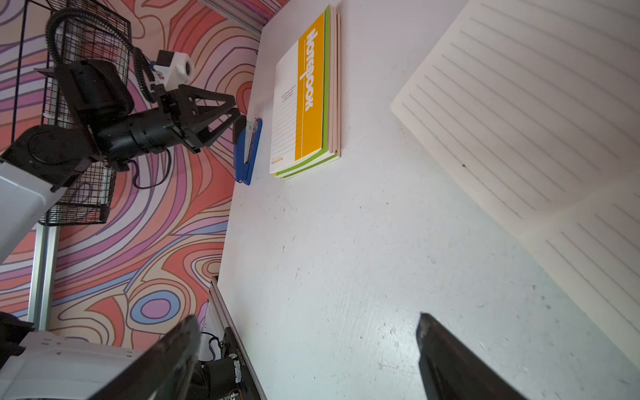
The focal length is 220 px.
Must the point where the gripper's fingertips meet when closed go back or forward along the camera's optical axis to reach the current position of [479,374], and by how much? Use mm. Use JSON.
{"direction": "back", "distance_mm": 32}

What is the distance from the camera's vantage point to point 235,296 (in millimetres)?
543

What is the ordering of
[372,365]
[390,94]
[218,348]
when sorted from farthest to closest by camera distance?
[218,348] > [390,94] > [372,365]

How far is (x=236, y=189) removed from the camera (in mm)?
632

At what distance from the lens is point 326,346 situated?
0.282 m

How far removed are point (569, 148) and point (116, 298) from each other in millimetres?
852

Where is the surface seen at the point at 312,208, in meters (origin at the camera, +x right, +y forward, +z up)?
(0.003, 0.343, -0.013)

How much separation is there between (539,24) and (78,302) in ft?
2.938

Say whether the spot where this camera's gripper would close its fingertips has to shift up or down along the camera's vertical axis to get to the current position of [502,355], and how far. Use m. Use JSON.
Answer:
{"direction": "down", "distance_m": 0.048}

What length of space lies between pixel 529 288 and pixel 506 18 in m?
0.188

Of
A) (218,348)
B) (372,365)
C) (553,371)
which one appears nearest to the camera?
(553,371)

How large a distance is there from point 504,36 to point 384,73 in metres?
0.113

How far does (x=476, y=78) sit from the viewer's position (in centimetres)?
18.5

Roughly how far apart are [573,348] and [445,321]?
69mm

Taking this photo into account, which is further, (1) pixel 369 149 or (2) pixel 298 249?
(2) pixel 298 249

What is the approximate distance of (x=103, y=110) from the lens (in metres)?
0.325

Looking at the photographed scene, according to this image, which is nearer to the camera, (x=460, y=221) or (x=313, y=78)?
(x=460, y=221)

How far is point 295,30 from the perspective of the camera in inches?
18.51

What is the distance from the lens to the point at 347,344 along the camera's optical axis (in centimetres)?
25.8

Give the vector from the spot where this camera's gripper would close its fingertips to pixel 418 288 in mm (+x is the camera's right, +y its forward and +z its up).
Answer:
(97, 107, -24)

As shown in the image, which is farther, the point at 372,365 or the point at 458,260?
the point at 372,365

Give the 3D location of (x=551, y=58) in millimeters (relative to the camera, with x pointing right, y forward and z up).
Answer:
(162, 150, 89)

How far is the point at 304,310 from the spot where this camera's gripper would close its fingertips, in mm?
253

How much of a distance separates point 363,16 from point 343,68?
2.55 inches

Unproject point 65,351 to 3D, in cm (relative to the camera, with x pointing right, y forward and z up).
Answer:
(-35.4, 32.3, -20.4)

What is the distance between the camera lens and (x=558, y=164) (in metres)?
0.143

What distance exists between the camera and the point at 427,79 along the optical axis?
21.5 centimetres
